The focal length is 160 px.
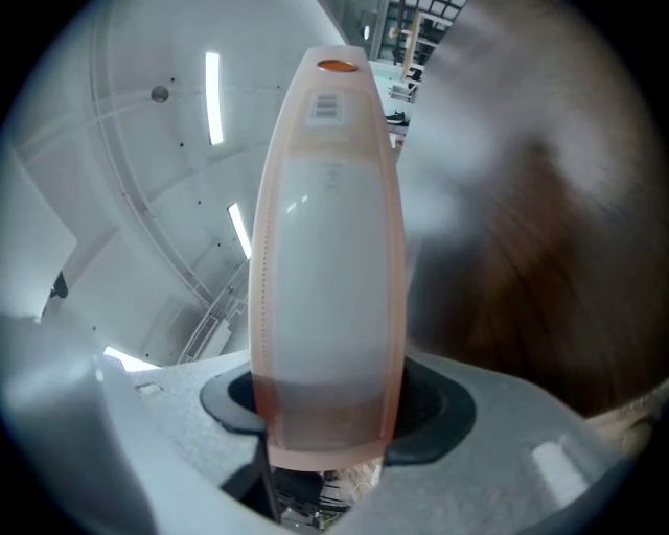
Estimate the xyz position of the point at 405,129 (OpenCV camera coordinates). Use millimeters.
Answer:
(1793, -3583, 3041)

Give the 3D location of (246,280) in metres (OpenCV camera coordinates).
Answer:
(-2.257, 0.292, 3.708)

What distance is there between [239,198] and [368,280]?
14.494 feet

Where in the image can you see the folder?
(330, 261)

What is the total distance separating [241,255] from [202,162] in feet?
8.72

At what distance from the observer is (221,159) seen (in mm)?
2344

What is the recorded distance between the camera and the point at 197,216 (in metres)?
2.34

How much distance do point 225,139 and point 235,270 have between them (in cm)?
326.9

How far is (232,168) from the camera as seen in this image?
2.75 meters

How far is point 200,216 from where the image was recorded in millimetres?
2413

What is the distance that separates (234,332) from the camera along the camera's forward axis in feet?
10.30

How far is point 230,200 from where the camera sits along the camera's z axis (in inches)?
120.98

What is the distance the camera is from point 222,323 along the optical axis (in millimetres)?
2817

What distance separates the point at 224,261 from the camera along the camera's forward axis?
11.503 feet
